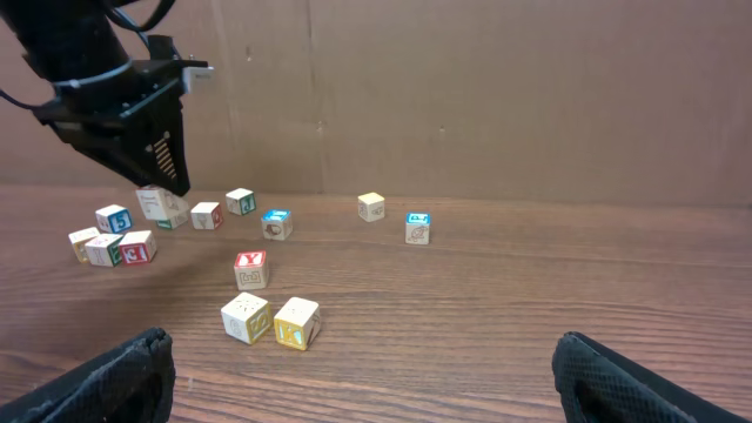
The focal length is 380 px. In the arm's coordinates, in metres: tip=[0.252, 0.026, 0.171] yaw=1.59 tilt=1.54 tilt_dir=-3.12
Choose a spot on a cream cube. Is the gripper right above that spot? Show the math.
Cream cube: at (247, 311)
Spot straight below the gripper: below the image
Error right in the image ≈ -0.113 m
Error up in the image ≈ 0.191 m
Image right, in the arm's axes = (cos(yaw), sin(yaw)) = (cos(1.59), sin(1.59)) = (-0.019, 1.000)
Image up, in the arm's axes = (-sin(yaw), cos(yaw)) = (-1.000, -0.019)
Move = error right × image right + error up × image up = -0.113 × (-0.019, 1.000) + 0.191 × (-1.000, -0.019) = (-0.189, -0.117) m
Goal = tip + move = (0.252, 0.026) + (-0.189, -0.117) = (0.063, -0.091) m
Distance to move = √((-0.189)² + (-0.117)²) = 0.222 m
Lined up (within 0.02 m)? 0.222 ≥ 0.02, so no
